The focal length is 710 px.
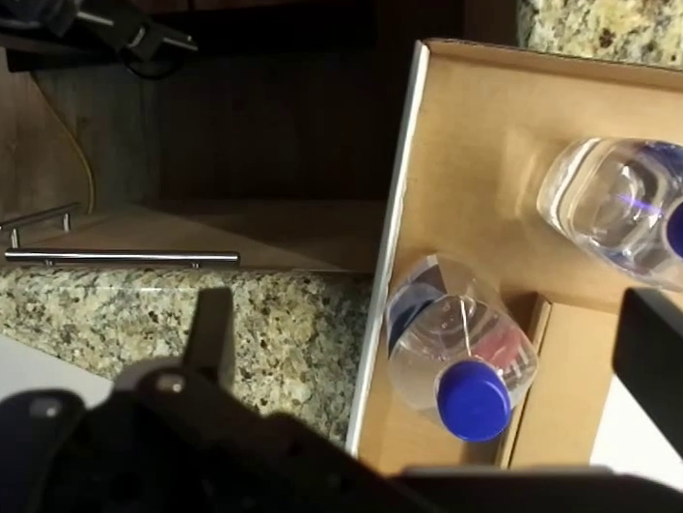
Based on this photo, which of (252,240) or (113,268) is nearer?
(113,268)

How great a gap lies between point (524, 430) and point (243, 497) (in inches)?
16.35

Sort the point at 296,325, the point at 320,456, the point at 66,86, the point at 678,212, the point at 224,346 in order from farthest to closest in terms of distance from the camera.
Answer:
the point at 66,86
the point at 296,325
the point at 678,212
the point at 224,346
the point at 320,456

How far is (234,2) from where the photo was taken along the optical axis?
129.0cm

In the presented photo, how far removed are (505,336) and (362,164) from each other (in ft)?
3.307

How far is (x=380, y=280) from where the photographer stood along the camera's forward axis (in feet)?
1.503

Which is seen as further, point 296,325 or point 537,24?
point 296,325

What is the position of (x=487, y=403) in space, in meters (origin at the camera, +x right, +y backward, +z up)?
(0.061, -0.303, -0.062)

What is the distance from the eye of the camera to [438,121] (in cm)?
46.1

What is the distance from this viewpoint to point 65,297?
1.651 ft

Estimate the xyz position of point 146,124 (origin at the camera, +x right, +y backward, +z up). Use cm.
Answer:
(-37.9, -134.6, 25.6)

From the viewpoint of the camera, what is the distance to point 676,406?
0.458 feet

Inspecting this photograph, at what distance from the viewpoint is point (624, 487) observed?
0.318 ft

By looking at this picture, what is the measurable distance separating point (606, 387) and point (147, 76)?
1044 millimetres

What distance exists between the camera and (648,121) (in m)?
0.453

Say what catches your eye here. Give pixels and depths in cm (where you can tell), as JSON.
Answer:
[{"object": "clear bottle", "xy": [461, 345]}, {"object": "shallow cardboard tray", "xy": [488, 122], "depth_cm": 46.0}]

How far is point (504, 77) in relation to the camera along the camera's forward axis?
1.488 feet
